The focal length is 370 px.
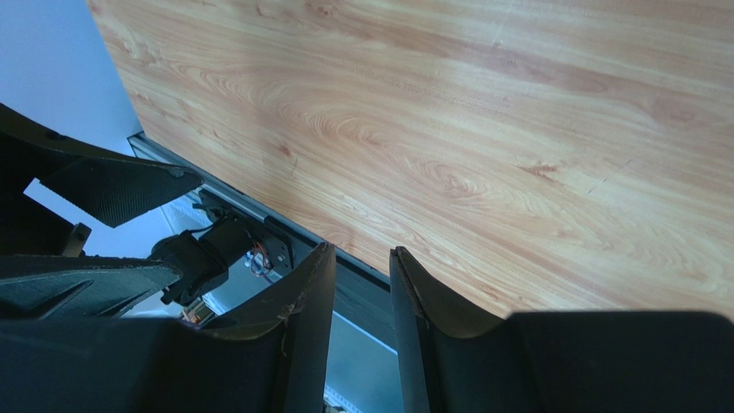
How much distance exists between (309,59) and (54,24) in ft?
1.417

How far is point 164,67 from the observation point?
46.4 cm

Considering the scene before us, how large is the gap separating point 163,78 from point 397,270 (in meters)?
0.495

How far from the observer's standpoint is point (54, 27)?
0.497 meters

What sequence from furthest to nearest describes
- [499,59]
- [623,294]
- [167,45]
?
[167,45] → [623,294] → [499,59]

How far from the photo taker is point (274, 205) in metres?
0.499

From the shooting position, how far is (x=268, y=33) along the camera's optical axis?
0.322 m

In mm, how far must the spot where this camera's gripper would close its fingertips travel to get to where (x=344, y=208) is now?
257

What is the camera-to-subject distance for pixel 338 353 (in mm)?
655

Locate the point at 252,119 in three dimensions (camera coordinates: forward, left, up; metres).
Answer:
(0.413, 0.123, 0.096)

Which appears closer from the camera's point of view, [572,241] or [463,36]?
[463,36]

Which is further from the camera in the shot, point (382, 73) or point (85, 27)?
point (85, 27)

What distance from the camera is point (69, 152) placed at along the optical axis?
204 millimetres

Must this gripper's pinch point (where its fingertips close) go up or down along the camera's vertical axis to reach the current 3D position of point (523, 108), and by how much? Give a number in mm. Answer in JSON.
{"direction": "up", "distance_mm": 78}

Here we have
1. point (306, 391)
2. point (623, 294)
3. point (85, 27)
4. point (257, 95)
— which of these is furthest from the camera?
point (85, 27)

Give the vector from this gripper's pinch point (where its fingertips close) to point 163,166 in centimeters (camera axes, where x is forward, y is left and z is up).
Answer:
(7.1, 11.9, 4.1)

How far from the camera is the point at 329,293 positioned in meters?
0.121

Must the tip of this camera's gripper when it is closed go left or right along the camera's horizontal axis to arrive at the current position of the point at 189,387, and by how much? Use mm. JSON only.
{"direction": "left", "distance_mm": 16}

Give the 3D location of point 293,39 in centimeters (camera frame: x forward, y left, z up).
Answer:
(30.9, 5.7, 13.9)

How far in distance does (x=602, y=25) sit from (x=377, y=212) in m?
0.239

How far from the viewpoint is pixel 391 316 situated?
18.59 inches

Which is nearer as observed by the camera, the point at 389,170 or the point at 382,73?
the point at 382,73

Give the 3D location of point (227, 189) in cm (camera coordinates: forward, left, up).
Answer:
(56.6, 20.6, 2.4)

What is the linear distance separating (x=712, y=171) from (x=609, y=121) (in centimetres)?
5.4

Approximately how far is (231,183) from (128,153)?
31.2cm

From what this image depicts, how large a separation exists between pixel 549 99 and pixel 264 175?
343 millimetres

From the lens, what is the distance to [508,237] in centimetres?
29.4
